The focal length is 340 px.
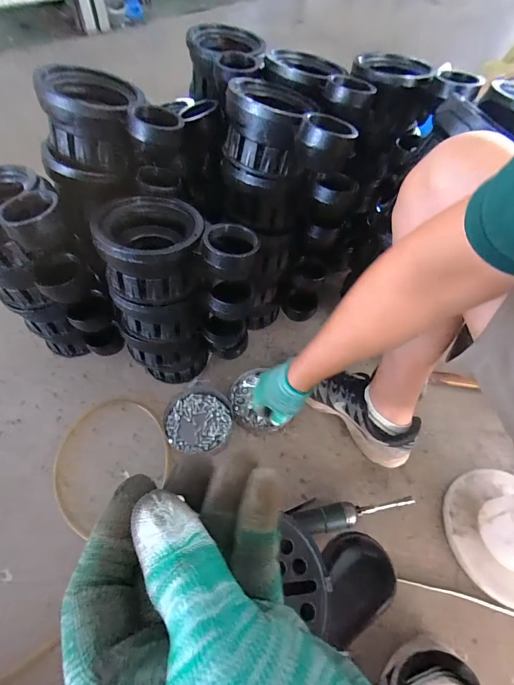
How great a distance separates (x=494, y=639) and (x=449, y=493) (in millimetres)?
204

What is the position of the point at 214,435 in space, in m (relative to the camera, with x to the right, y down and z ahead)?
(-0.082, 0.180, 0.653)

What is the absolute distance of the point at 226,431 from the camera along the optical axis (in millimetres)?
656

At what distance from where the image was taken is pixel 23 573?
533 mm

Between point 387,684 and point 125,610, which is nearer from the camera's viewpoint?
point 125,610

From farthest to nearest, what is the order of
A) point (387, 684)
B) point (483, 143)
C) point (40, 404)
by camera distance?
point (40, 404)
point (387, 684)
point (483, 143)

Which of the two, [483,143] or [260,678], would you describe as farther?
[483,143]

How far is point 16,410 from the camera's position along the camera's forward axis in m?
0.658

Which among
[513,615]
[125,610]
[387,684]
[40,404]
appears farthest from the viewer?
[40,404]

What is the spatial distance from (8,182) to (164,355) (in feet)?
1.144

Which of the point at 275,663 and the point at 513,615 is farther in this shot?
the point at 513,615

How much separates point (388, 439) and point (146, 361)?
1.494 ft

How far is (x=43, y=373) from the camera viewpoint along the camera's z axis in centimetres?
70.8

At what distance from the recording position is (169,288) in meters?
0.468

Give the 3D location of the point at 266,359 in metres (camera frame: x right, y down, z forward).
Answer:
(0.022, 0.038, 0.765)

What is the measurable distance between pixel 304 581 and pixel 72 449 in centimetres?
50.7

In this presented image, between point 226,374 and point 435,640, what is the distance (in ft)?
1.821

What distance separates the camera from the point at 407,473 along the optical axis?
0.641 meters

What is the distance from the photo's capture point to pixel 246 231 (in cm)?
46.4

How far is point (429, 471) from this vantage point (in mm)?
645

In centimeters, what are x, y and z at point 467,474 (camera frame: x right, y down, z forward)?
(39.4, 24.8, 63.5)

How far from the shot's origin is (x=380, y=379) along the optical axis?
57.2 cm

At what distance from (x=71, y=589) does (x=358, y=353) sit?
1.175 ft
